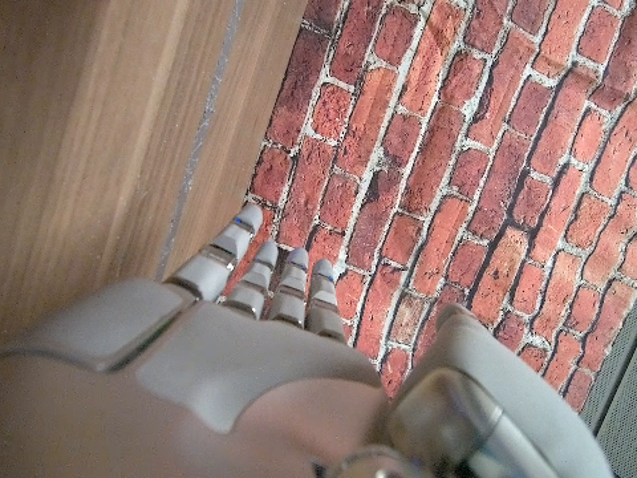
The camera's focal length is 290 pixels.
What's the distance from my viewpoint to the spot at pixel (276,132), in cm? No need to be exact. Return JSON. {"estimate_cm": 53}
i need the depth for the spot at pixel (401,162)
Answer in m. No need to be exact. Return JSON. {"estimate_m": 0.55}
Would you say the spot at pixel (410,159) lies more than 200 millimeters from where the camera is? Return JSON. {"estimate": true}
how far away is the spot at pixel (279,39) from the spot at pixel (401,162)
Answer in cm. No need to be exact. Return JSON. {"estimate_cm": 28}
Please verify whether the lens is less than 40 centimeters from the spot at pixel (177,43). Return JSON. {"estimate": true}
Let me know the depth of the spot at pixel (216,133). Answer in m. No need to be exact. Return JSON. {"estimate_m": 0.30}
